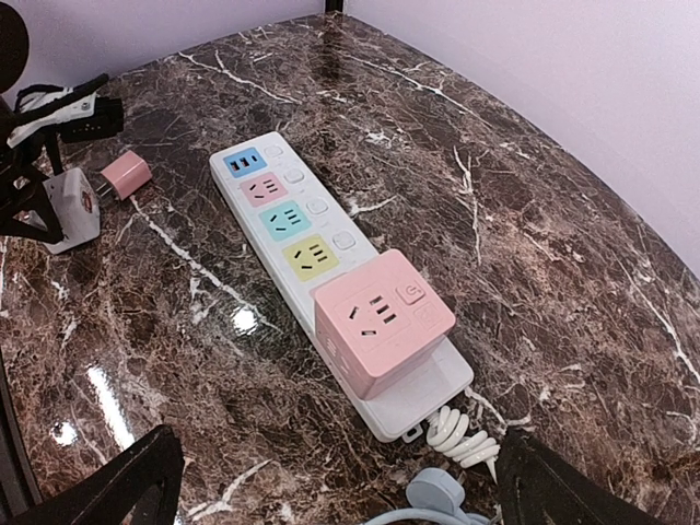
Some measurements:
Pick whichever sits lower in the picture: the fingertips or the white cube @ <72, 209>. the fingertips
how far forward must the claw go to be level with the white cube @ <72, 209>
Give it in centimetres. 21
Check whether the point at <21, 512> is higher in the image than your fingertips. nope
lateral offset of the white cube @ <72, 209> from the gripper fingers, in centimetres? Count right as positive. -24
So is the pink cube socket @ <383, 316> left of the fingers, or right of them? right
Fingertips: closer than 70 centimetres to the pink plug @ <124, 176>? yep
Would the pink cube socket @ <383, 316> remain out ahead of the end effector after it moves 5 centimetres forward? yep
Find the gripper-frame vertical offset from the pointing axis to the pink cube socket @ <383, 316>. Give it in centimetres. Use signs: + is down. 2
